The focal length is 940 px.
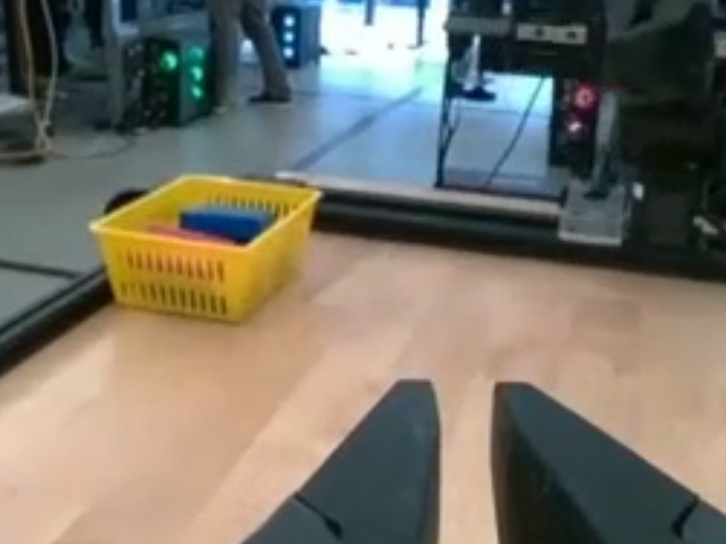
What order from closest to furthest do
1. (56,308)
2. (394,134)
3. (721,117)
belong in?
1. (56,308)
2. (721,117)
3. (394,134)

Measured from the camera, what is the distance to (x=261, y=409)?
1.670 feet

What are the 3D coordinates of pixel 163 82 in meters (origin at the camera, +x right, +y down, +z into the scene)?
(-0.916, -0.873, 4.305)

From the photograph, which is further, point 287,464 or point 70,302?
point 70,302

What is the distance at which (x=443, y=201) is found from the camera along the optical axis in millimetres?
832

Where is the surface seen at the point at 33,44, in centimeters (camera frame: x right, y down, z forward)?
(-147.6, -101.9, 418.8)

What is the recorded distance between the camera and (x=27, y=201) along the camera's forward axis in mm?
3449

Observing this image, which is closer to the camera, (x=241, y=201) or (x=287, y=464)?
(x=287, y=464)

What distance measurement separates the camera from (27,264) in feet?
9.446

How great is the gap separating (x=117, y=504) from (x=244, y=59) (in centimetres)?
434.7

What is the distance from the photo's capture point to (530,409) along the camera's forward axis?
97 mm

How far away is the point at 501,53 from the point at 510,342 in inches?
26.41

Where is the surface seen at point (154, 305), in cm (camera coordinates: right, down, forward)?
(-13.6, 2.1, 61.6)

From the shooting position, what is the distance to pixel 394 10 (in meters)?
4.462

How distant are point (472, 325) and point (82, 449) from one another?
27.3 centimetres

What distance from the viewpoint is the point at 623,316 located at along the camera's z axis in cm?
64.8

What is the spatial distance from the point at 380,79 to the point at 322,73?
0.386m

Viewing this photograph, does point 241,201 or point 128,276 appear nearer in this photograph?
point 128,276

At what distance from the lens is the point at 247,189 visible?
0.728m

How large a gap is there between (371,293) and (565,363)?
0.518 ft

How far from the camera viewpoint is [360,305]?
65.3 cm

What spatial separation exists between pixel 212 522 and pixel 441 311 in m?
0.276

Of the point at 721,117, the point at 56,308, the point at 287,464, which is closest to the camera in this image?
the point at 287,464
